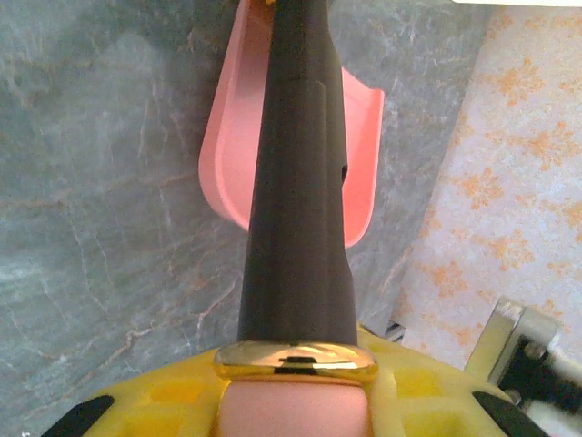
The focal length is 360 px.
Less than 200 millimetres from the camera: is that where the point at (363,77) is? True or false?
False
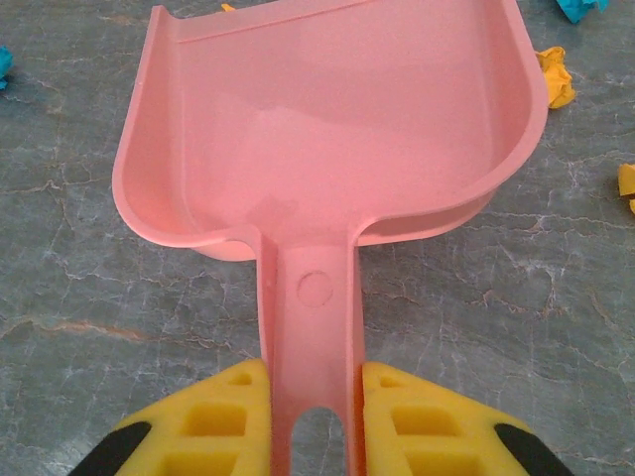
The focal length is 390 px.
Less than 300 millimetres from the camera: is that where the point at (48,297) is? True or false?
True
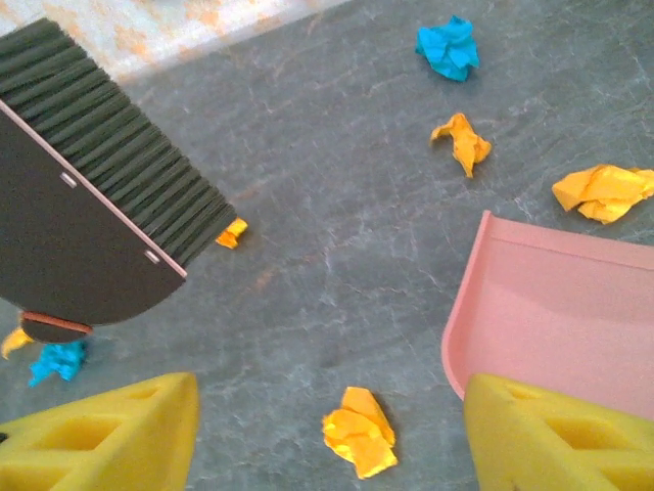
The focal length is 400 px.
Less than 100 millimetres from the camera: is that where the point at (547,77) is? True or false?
False
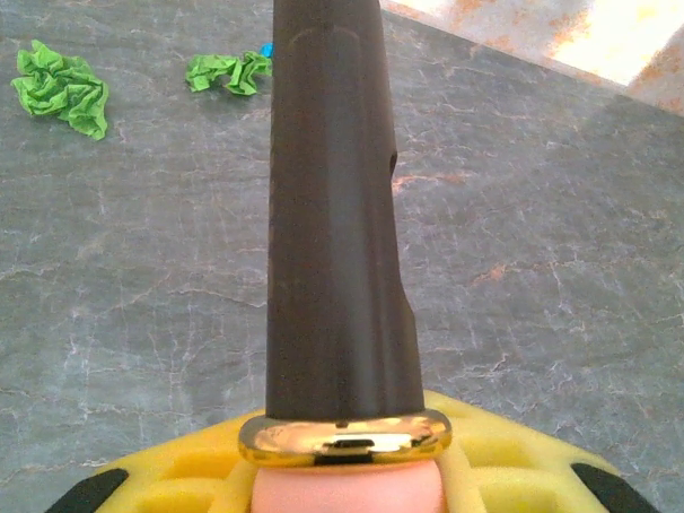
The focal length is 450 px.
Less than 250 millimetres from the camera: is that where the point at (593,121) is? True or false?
False
